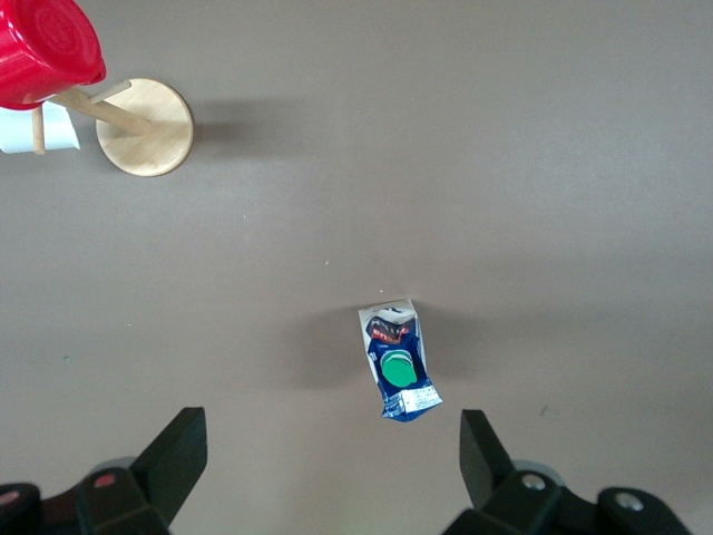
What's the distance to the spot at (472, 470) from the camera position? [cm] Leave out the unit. 13.5
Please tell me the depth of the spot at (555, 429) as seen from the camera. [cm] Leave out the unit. 63.9
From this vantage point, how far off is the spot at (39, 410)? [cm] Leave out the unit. 63.5
